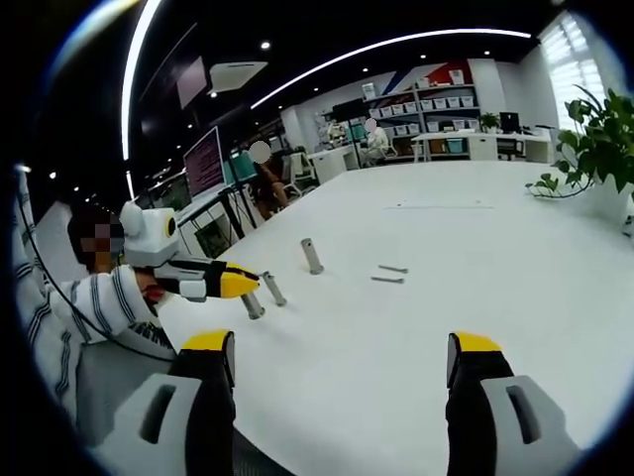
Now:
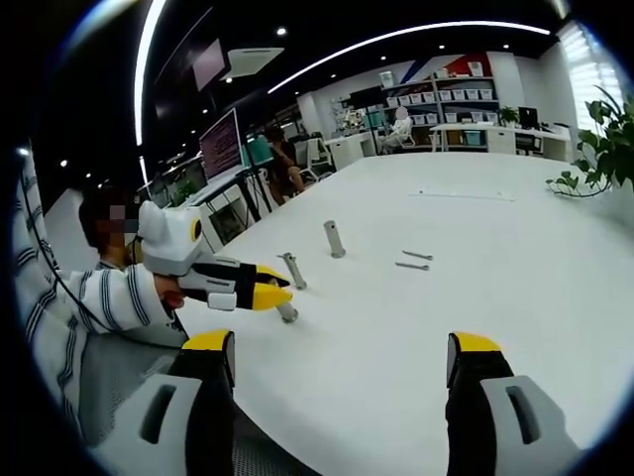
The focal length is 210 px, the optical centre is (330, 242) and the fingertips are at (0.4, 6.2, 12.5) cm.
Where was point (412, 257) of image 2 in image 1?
[388, 271]
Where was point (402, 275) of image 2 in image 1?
[378, 289]
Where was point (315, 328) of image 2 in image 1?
[298, 342]
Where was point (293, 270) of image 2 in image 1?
[272, 287]
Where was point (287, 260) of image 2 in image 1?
[266, 278]
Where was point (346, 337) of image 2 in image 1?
[325, 350]
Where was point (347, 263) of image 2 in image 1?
[325, 279]
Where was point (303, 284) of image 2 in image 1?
[283, 301]
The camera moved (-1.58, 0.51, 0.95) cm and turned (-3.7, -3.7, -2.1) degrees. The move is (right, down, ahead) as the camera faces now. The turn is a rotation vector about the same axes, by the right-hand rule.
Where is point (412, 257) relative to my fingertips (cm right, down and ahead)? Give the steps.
In image 1: (388, 271)
Lens distortion: too large to triangulate
Estimated depth ≈ 31.2 cm
Right of the camera ≈ 12.8 cm
Down from the camera ≈ 2.3 cm
Offset = (right, down, depth) − fingertips = (12.8, 2.3, 31.2) − (0.4, 6.2, 12.5) = (12.4, -3.9, 18.7) cm
Between the fingers? no
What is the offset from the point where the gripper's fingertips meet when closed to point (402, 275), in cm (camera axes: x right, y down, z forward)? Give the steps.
In image 1: (378, 289)
Lens distortion: too large to triangulate
Estimated depth ≈ 28.6 cm
Right of the camera ≈ 10.2 cm
Down from the camera ≈ 4.7 cm
Offset = (right, down, depth) − fingertips = (10.2, 4.7, 28.6) − (0.4, 6.2, 12.5) = (9.8, -1.5, 16.1) cm
Between the fingers? no
